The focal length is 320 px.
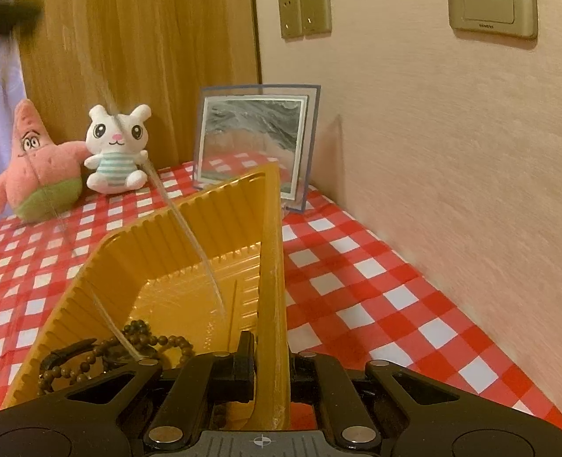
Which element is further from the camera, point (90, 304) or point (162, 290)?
point (162, 290)

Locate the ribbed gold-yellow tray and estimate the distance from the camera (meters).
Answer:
[157,229], 0.286 meters

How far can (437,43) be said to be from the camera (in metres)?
0.231

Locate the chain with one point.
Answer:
(179, 341)

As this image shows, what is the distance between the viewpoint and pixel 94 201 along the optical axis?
0.553m

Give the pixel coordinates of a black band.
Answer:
[64, 352]

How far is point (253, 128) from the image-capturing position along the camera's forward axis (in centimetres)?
45.0

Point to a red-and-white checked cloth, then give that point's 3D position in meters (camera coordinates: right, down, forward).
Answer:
(351, 273), at (0.073, 0.046, 0.332)

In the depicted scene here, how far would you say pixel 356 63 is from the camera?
14.04 inches

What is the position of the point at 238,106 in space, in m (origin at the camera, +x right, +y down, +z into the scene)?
(-0.059, -0.180, 0.456)

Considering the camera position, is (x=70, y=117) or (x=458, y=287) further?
(x=70, y=117)

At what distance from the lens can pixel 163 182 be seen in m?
0.594

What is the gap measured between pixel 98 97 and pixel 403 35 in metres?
0.560

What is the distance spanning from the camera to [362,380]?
0.082 m

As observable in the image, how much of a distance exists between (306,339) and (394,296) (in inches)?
3.89

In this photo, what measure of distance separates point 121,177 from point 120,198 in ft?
0.131

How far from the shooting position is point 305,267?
0.346 metres

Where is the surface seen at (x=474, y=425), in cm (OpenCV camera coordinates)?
(4.2, 3.9, 5.1)

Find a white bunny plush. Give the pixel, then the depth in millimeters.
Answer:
[117, 150], 531 millimeters

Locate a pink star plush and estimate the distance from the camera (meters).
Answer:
(38,163), 0.457 meters

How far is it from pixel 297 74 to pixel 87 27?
42.5 centimetres

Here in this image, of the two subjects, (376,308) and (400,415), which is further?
(376,308)

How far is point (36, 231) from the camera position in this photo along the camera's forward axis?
0.476m
